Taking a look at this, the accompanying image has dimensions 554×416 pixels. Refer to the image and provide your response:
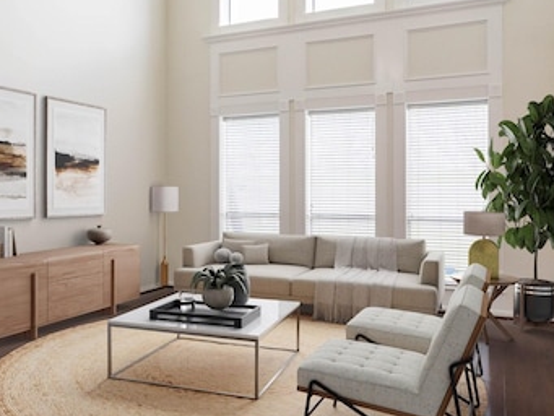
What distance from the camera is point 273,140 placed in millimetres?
6848

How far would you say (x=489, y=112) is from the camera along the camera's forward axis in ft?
19.2

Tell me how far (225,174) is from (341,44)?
2201 millimetres

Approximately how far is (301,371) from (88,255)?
10.0ft

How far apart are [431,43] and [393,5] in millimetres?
616

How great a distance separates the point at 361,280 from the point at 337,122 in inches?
81.8

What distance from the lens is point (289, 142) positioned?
6709 mm

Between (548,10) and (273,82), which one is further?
(273,82)

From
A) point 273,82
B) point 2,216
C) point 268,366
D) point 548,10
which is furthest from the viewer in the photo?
point 273,82

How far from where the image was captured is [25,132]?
4984 mm

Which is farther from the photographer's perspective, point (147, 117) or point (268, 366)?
point (147, 117)

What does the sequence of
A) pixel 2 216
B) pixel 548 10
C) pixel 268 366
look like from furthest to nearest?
pixel 548 10
pixel 2 216
pixel 268 366

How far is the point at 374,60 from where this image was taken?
6.28m

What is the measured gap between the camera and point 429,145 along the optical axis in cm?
613

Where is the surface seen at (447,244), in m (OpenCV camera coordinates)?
(1.87, 0.40, 6.14)

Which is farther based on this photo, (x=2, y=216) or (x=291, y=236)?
(x=291, y=236)

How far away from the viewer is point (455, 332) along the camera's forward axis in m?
2.48

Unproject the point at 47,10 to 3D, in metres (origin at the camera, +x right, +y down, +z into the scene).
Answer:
(-2.33, -2.01, 5.27)

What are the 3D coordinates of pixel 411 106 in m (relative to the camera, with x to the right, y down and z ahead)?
(1.50, -1.15, 6.18)

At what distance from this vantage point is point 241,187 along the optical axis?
705cm

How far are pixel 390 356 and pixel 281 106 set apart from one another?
14.2 ft

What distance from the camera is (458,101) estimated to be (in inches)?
236

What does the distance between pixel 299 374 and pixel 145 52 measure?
17.6ft
